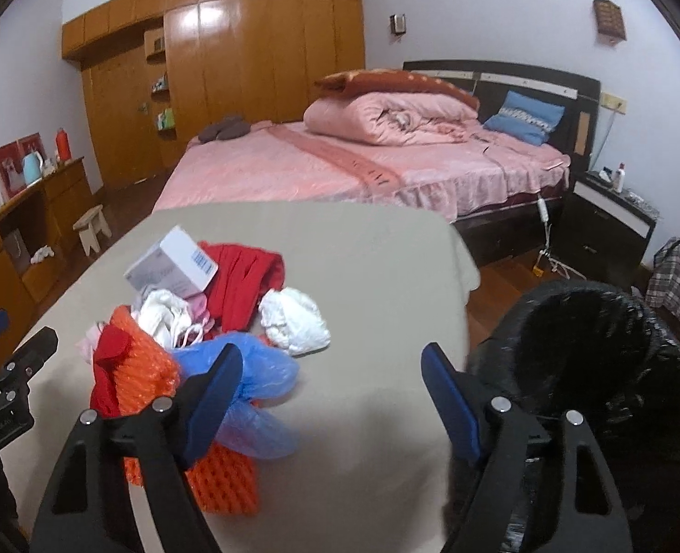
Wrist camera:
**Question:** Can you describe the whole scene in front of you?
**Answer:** I am in a bedroom, facing a table with a pale cover and a jumble of cloths, a white box and a plastic bag on its left side. A bin lined with a black bag stands to the right of the table. Behind it are a bed with pink bedding, a dark nightstand and tall wooden cupboards.

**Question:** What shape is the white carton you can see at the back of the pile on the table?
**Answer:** It is a rectangular box with flat sides.

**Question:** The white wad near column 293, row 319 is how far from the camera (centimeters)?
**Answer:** 20 cm.

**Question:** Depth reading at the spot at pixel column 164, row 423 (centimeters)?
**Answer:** 6 cm.

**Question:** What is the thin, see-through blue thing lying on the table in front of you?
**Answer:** It is a crumpled blue plastic bag.

